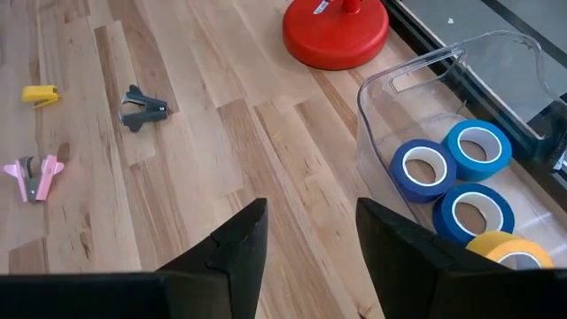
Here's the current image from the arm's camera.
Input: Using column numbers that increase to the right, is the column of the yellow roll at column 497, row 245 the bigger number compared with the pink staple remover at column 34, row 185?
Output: yes
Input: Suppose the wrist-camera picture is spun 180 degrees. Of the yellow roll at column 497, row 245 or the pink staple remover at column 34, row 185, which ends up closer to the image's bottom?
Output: the pink staple remover
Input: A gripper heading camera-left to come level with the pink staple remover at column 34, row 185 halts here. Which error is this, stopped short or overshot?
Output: stopped short
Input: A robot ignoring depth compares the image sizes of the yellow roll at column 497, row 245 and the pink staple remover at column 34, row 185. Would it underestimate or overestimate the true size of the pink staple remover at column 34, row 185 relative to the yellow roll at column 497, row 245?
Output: underestimate
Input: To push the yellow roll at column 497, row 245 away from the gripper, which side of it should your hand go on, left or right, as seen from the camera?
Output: left
